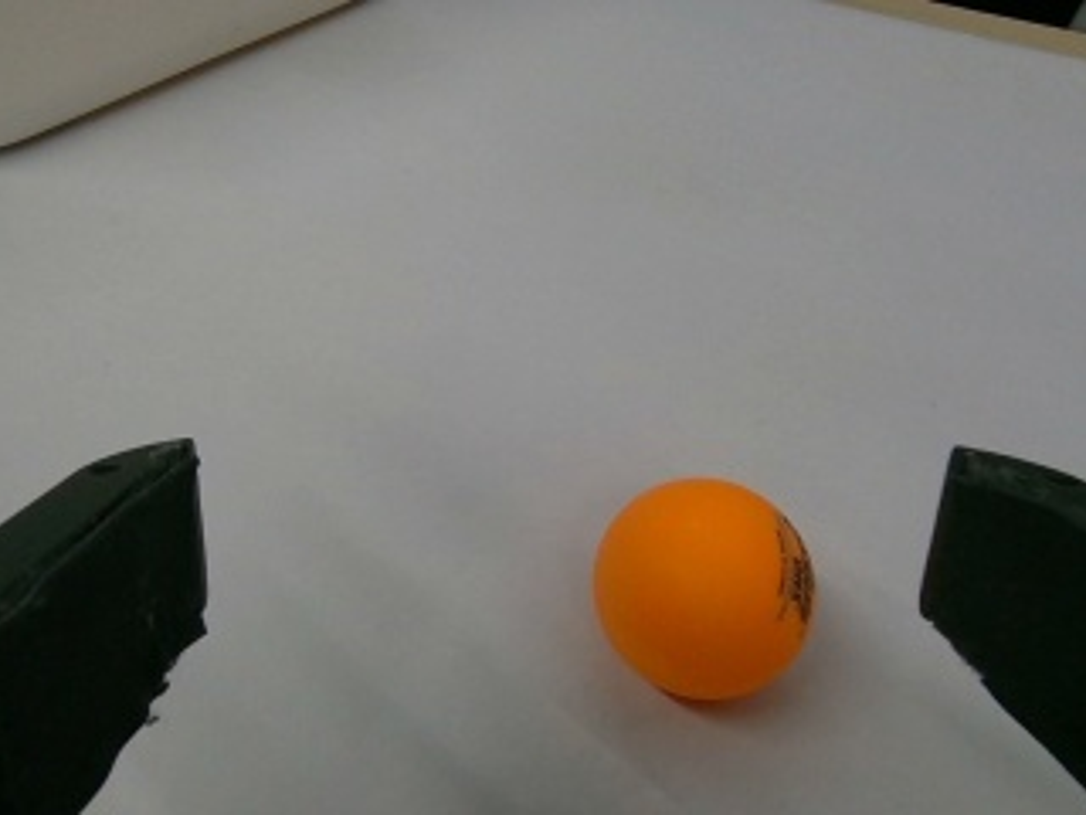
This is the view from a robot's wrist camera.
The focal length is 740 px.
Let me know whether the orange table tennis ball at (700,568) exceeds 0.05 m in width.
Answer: No
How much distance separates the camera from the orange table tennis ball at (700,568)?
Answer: Close to 12.6 cm.
